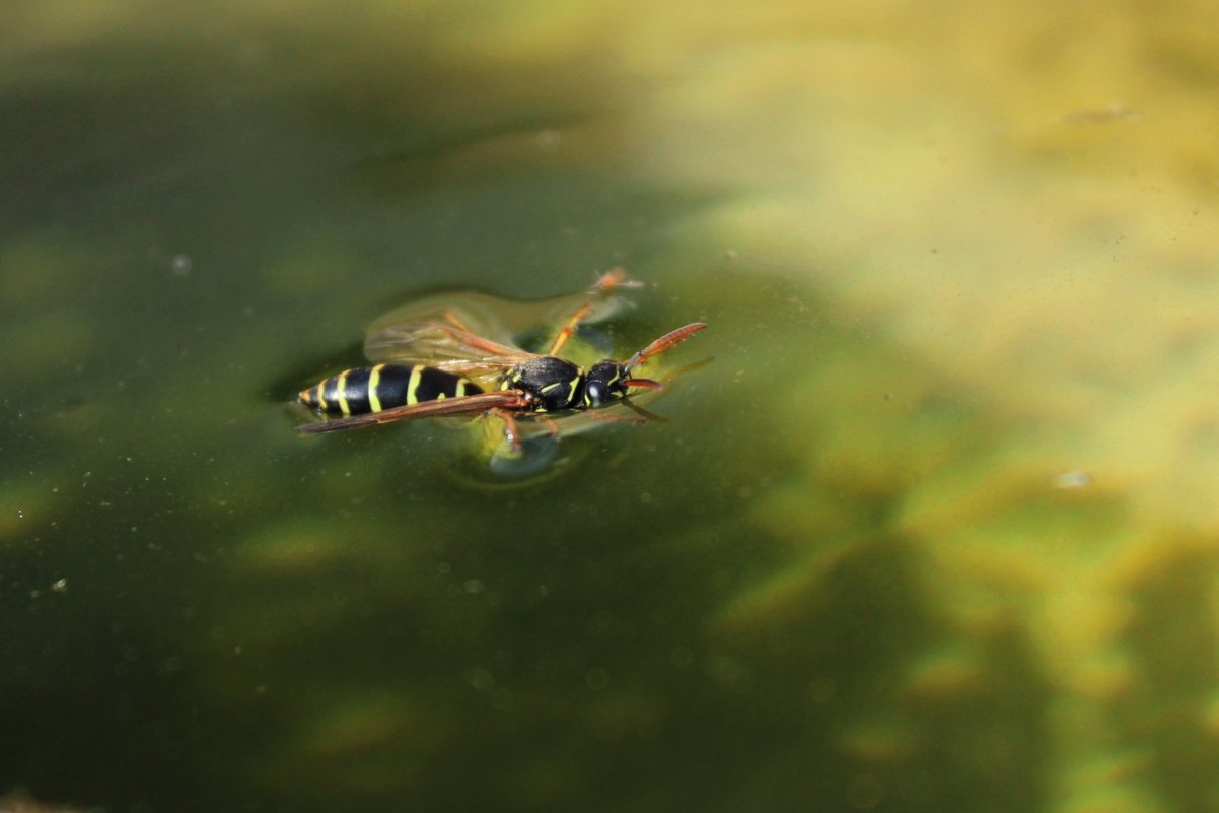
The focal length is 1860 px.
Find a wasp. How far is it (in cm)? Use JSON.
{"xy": [478, 371], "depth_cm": 8.7}
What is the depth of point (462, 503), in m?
0.07
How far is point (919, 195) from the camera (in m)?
0.09
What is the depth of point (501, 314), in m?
0.09
